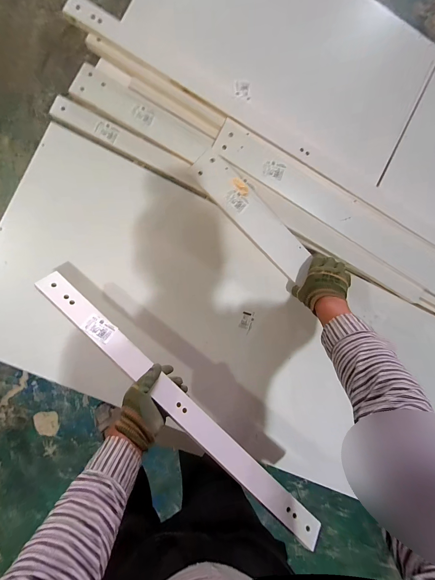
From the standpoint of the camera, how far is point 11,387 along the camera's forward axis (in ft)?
3.83

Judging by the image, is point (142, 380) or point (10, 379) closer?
point (142, 380)

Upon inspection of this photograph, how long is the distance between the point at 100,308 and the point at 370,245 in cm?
70.3

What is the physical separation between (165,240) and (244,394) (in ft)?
1.50

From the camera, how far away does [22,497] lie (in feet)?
4.02

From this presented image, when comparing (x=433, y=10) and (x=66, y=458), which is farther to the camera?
(x=433, y=10)

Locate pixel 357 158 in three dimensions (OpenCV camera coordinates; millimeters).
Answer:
(372, -349, 695)

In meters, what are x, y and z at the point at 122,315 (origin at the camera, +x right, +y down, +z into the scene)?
(-0.234, 0.062, 0.647)

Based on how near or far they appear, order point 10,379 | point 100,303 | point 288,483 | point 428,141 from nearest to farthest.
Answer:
1. point 100,303
2. point 428,141
3. point 10,379
4. point 288,483

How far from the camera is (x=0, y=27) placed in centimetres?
116.2

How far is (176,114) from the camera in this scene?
647 millimetres

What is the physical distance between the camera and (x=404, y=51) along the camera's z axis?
72.9 cm

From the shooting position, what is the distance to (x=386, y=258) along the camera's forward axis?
27.40 inches

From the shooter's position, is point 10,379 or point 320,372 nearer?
point 320,372

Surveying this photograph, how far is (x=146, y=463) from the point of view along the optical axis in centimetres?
118.1

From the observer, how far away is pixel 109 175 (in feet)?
2.07

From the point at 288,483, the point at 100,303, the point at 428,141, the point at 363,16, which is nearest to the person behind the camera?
the point at 100,303

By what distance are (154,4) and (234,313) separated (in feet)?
2.48

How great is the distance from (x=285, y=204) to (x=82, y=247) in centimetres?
51.1

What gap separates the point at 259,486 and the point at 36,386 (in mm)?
1128

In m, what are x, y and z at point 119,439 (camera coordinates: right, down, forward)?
(-0.161, 0.246, 0.431)

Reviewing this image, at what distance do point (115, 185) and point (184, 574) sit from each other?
742 mm

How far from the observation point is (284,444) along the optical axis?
2.352ft
